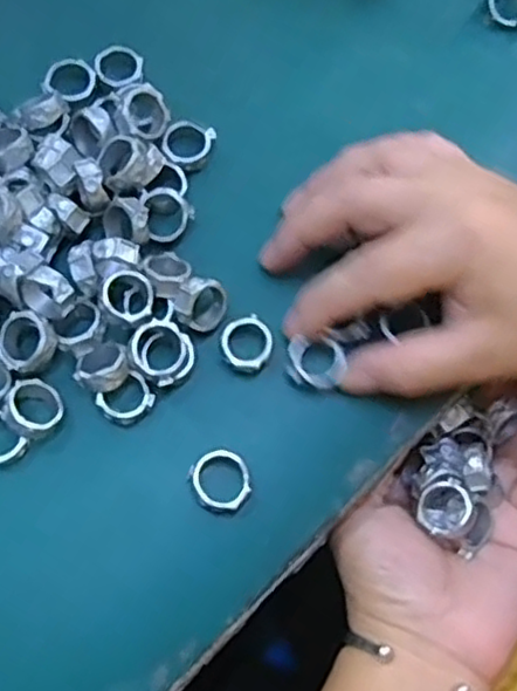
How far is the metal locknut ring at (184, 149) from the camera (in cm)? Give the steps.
Opposite edges: (165, 131), (209, 156)
Real span ≈ 2.3 cm
Apparent span = sqrt((209 - 165)^2 + (156 - 131)^2) = 51 px
Focal length ≈ 760 px
Distance = focal length * real span / apparent span = 760 * 2.3 / 51 = 34.3 cm
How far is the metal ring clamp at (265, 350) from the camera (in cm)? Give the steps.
Opposite edges: (253, 314), (253, 374)
Real span ≈ 2.4 cm
Apparent span = 374 - 314 = 60 px
Distance = focal length * real span / apparent span = 760 * 2.4 / 60 = 30.4 cm
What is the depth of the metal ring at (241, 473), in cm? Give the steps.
Opposite edges: (220, 448), (220, 513)
Real span ≈ 2.5 cm
Apparent span = 513 - 448 = 65 px
Distance = focal length * real span / apparent span = 760 * 2.5 / 65 = 29.2 cm
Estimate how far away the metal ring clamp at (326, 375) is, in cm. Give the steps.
Opposite edges: (288, 363), (346, 363)
Real span ≈ 2.3 cm
Apparent span = 346 - 288 = 58 px
Distance = focal length * real span / apparent span = 760 * 2.3 / 58 = 30.1 cm
